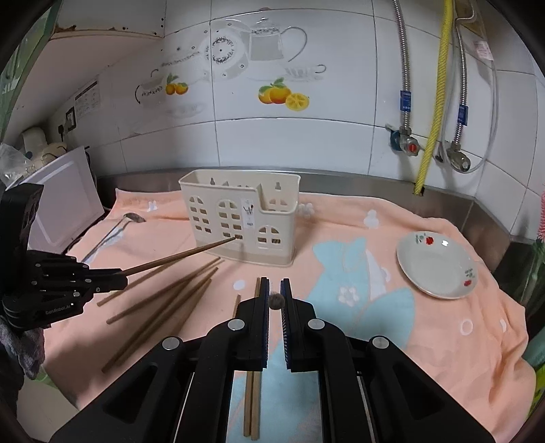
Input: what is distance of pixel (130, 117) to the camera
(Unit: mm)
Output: About 409 mm.
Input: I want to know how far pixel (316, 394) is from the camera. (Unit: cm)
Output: Estimated at 18.0 cm.
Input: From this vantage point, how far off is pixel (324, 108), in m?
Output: About 0.344 m from the camera.
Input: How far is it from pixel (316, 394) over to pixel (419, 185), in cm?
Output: It's about 43.0 cm.
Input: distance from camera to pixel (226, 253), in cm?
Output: 37.1 cm.
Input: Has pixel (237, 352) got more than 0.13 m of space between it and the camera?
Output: No.
